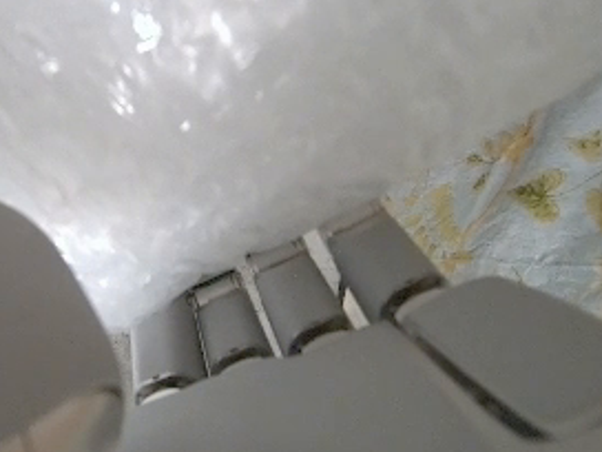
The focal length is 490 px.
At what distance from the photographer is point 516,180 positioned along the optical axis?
0.568 metres

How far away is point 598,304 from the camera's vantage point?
1.553ft

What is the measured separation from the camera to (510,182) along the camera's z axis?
574 millimetres

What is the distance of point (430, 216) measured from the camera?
657 millimetres

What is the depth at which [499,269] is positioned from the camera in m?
0.560

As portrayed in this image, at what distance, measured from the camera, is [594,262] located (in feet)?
1.594
